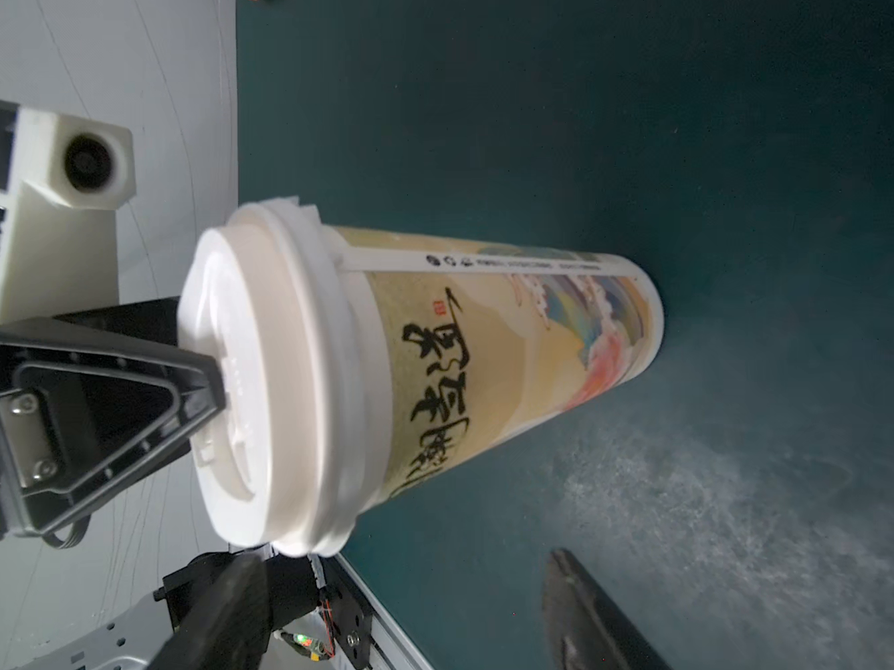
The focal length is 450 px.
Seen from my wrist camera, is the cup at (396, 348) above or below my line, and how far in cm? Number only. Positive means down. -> -3.6
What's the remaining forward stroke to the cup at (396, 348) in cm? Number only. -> 3.2
